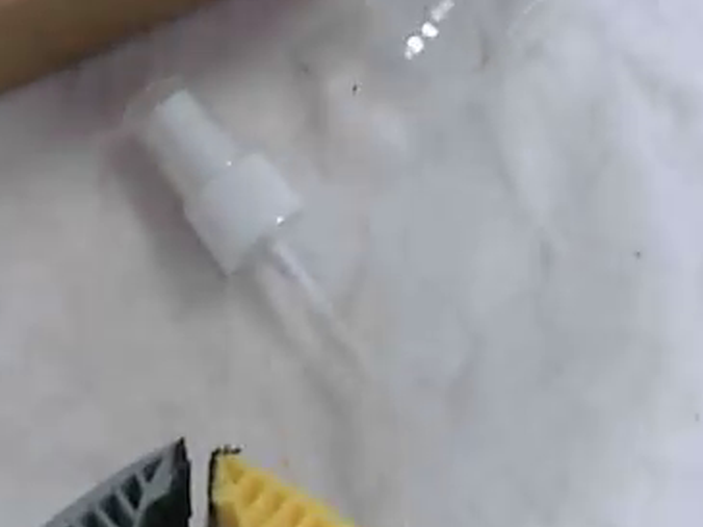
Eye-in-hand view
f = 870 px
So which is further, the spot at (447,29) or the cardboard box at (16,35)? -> The spot at (447,29)
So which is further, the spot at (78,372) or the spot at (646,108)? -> The spot at (646,108)
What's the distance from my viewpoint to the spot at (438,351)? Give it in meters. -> 0.210 m
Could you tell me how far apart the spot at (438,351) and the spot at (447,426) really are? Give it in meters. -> 0.018 m
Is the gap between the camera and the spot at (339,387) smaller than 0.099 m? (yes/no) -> No
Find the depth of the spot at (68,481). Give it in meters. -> 0.184 m
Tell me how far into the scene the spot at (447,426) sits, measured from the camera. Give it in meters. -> 0.207 m
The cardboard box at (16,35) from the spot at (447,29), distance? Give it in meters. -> 0.105 m
